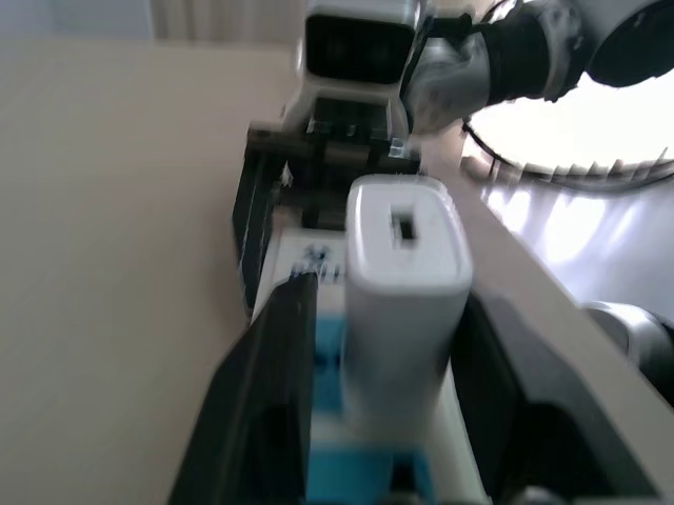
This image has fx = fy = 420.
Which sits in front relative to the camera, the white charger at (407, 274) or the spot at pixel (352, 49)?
the white charger at (407, 274)
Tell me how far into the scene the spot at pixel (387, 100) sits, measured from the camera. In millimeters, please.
around 196 millimeters
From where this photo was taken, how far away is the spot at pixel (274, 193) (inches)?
around 7.0 inches
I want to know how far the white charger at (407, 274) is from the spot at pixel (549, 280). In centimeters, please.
around 16.3 centimeters
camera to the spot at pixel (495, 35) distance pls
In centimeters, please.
around 25.7 centimeters
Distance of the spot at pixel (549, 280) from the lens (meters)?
around 0.212 meters
